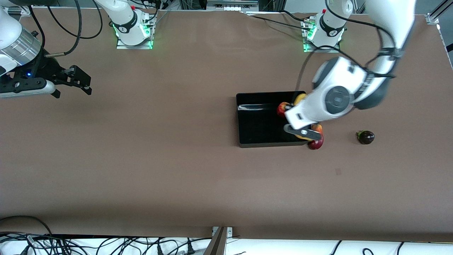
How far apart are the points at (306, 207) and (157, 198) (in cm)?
64.9
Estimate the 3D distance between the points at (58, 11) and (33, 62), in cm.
110.3
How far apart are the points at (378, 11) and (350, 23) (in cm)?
86.0
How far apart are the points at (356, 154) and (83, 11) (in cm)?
166.1
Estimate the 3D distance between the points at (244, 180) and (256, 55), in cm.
66.6
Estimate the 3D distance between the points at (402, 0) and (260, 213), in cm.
84.9
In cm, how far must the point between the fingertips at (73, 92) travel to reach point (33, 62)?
15.6
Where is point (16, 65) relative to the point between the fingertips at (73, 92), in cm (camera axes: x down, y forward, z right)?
-2.8, -18.9, 0.6
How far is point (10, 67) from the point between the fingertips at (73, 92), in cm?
19.4
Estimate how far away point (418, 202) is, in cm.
100.0
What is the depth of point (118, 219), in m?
0.98
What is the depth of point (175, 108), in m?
1.15
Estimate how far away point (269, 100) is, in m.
1.13
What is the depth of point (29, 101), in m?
1.16
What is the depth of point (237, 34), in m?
1.27
